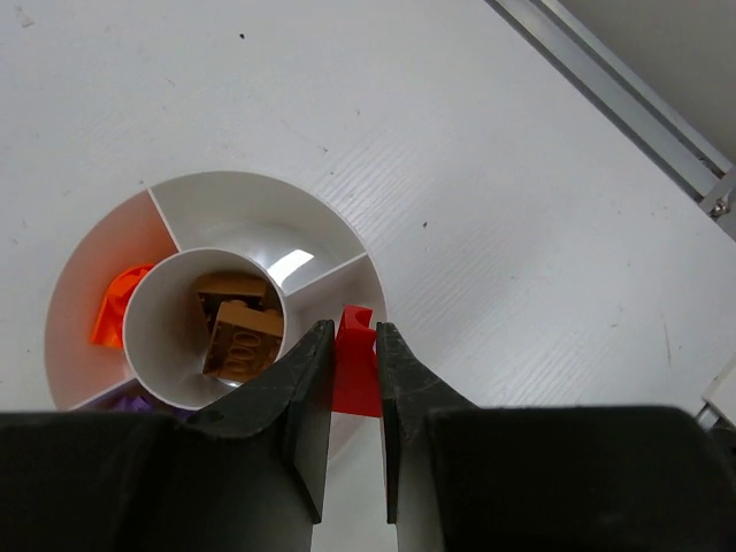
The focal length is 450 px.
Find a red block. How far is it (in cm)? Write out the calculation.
Position in the image: (357, 396)
Edge pixels: (357, 306), (357, 414)
Size in pixels = 414 - 306 = 108 px
Real size ≈ 3.6 cm
Distance from the camera = focal length · real size / size in pixels = 450 · 3.6 / 108 = 15.0 cm
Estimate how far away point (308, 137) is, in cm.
31.3
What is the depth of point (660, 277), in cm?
31.9
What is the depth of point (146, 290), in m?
0.17
